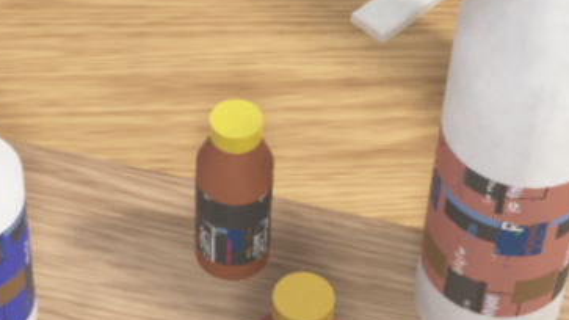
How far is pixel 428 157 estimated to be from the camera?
43.82 inches

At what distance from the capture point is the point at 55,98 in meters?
1.13

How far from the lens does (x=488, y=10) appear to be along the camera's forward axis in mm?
842

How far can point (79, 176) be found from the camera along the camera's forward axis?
1089 millimetres

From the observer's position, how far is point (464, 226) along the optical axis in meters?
0.94
